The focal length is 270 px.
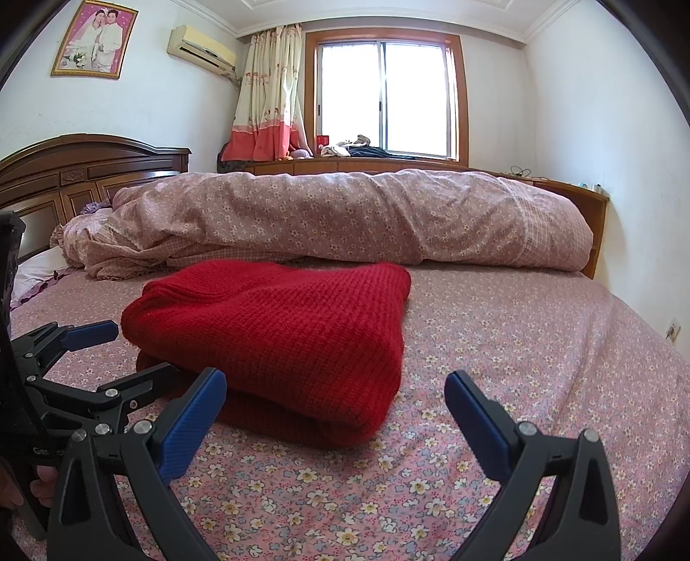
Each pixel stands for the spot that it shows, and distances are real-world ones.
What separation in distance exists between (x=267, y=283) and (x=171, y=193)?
1.566ft

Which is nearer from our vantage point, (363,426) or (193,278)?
(363,426)

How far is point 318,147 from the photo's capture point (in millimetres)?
2316

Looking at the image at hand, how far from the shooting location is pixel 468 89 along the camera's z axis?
1.720m

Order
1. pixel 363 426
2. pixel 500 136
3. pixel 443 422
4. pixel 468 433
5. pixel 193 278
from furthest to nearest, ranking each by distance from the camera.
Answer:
pixel 500 136 > pixel 193 278 > pixel 443 422 > pixel 363 426 > pixel 468 433

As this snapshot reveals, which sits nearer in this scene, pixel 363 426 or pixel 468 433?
pixel 468 433

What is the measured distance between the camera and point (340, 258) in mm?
457

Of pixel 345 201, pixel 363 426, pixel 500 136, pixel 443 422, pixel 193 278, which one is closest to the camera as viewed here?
pixel 363 426

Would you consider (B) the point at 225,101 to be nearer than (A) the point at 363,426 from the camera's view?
No

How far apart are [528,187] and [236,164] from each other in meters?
2.346

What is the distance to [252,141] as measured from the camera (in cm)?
212.5

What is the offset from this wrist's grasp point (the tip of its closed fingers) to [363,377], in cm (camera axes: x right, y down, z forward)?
(1.6, 0.9, 1.2)

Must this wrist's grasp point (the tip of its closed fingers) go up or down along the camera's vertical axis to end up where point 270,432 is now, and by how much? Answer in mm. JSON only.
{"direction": "down", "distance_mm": 57}

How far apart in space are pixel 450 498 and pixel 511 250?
467 mm

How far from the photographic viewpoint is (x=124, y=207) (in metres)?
0.520

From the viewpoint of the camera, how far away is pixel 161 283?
18.8cm

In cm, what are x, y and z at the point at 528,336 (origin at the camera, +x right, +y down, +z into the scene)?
(23.4, 4.9, 25.1)

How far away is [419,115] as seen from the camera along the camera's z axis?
2.069m

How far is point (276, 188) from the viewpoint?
428mm

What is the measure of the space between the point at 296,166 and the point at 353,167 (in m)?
0.494

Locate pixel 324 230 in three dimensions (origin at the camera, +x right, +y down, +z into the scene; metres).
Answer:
(-0.015, -0.109, 0.438)

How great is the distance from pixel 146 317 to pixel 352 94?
9.441ft

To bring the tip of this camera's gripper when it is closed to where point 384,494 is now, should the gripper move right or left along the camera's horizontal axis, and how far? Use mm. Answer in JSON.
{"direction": "right", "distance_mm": 29}

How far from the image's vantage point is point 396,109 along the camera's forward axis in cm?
209.9

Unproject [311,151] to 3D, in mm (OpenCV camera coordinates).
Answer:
(-209, -1405, 2301)

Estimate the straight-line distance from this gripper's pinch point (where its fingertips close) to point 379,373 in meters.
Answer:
0.032

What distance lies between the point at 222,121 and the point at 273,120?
1.791ft
